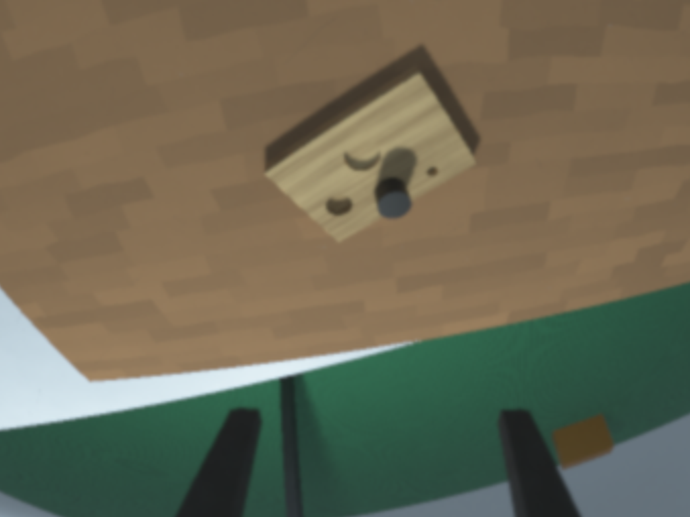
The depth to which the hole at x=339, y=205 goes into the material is 6 mm.
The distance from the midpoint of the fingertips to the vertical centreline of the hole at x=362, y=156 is 47 mm.
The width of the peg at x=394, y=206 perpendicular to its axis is 21 mm.
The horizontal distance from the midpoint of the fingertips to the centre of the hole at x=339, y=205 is 79 mm.
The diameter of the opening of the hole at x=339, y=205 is 17 mm.
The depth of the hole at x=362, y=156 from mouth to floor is 4 mm.
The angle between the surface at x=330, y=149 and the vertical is 90 deg.
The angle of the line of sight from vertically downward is 47 deg.
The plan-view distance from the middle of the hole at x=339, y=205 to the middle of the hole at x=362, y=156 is 38 mm.
